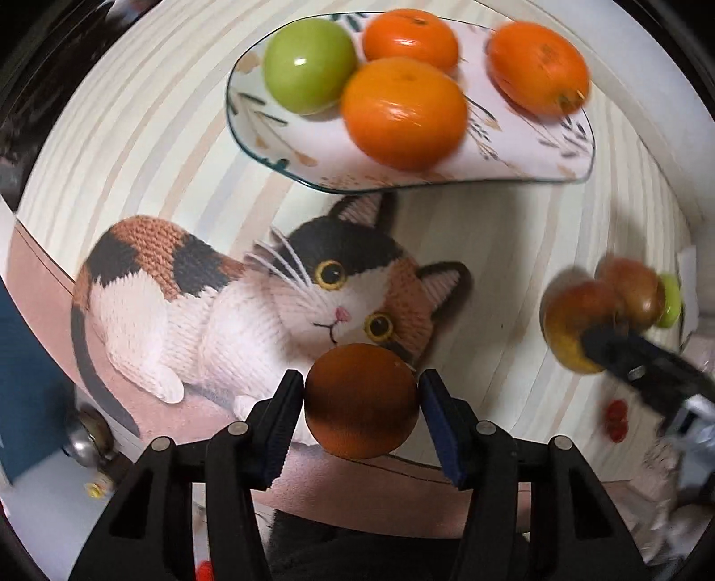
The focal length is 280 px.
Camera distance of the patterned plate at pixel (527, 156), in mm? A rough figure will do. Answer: Close to 148 millimetres.
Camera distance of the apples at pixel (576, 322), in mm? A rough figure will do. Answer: Close to 120 millimetres.
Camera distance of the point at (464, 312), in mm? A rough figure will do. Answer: Close to 157 millimetres.
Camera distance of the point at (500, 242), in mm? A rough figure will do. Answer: Close to 157 millimetres.
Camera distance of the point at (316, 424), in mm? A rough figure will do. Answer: Close to 104 millimetres.
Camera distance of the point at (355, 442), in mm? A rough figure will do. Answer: Close to 99 millimetres.
